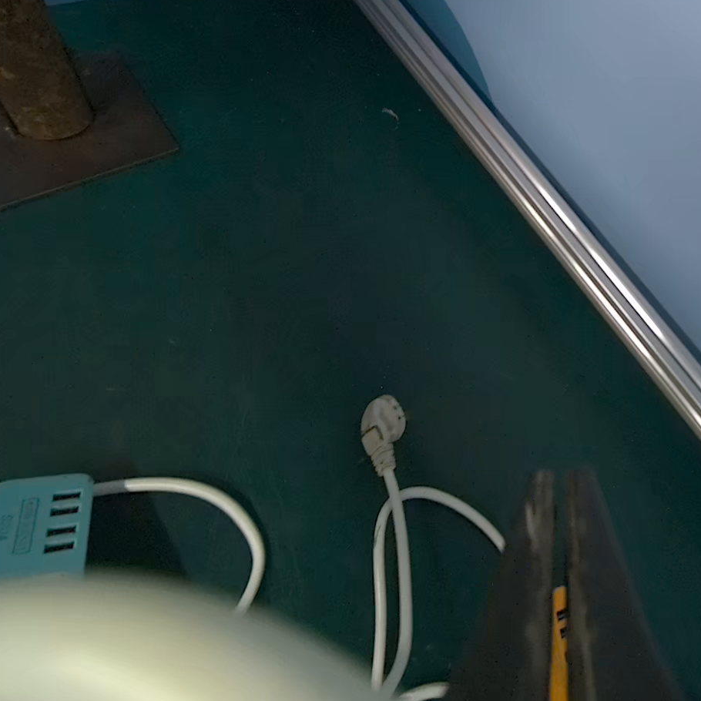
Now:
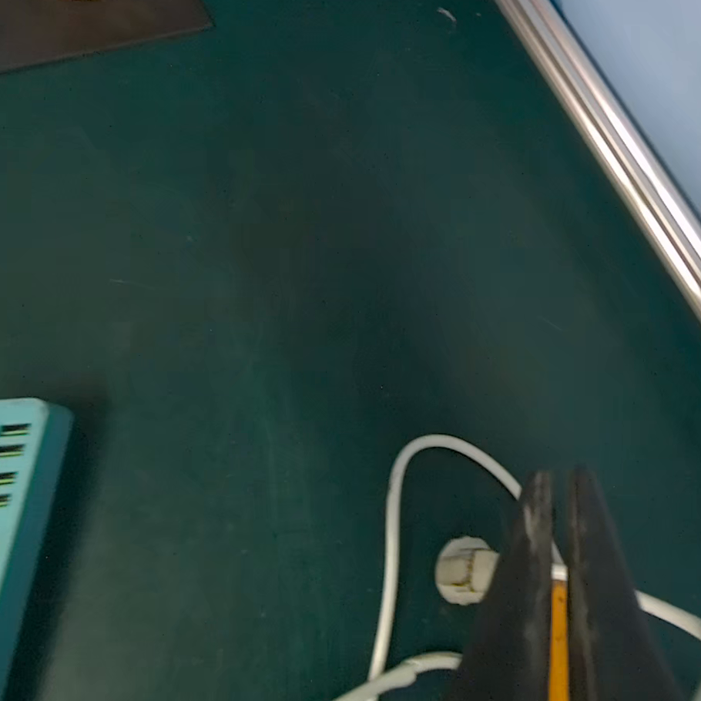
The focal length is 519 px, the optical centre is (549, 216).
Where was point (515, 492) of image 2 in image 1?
[492, 529]
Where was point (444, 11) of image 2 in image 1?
[388, 111]
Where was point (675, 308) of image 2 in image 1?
[614, 351]
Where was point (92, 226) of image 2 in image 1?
[81, 342]
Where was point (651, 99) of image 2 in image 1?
[573, 170]
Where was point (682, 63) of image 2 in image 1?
[593, 139]
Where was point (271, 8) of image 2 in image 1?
[232, 127]
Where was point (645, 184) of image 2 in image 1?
[575, 243]
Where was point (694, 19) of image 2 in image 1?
[597, 104]
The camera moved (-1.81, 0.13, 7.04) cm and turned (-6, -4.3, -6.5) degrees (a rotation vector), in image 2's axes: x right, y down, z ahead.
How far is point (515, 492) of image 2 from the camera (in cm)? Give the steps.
Same point in image 1: (492, 529)
Lens distortion: small, but non-square pixels can throw off triangulation
Depth by eye ~ 37.2 cm
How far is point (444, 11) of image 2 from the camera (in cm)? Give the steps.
Same point in image 1: (388, 111)
Lens distortion: small, but non-square pixels can throw off triangulation
Depth by eye ~ 56.4 cm
